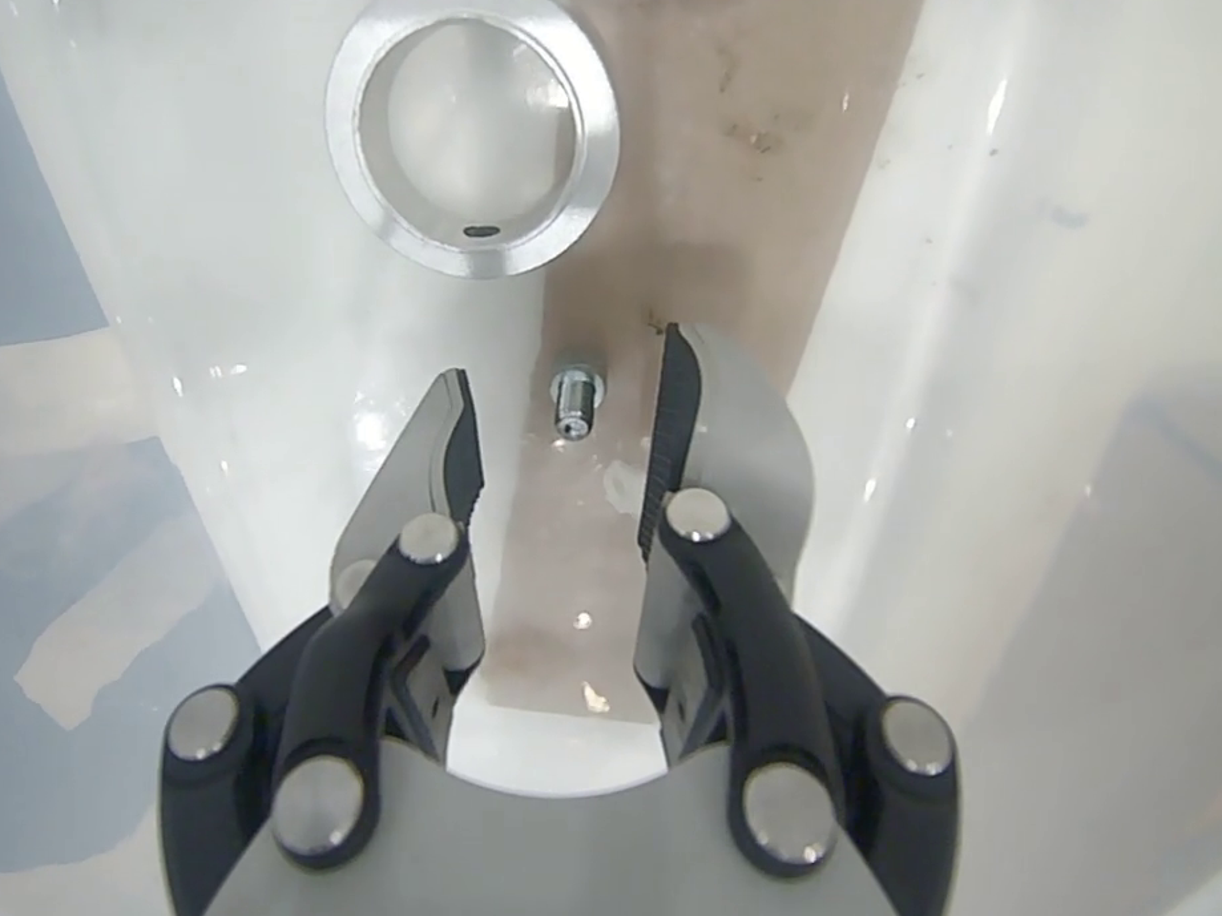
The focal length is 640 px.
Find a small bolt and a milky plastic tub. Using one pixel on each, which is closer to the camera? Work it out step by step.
Small bolt: pixel (577, 402), depth ≈ 13.6 cm
Milky plastic tub: pixel (1007, 100), depth ≈ 11.3 cm
Depths: 11.3 < 13.6
Answer: milky plastic tub
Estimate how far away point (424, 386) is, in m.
0.149
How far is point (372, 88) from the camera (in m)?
0.106
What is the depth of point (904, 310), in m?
0.136
